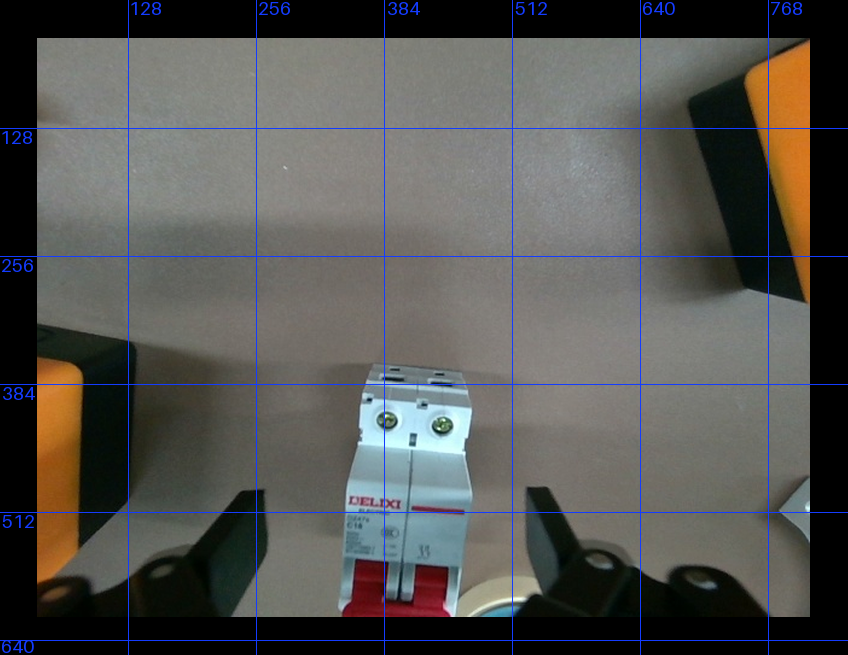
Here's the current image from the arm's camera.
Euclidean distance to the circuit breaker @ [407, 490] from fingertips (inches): 1.4
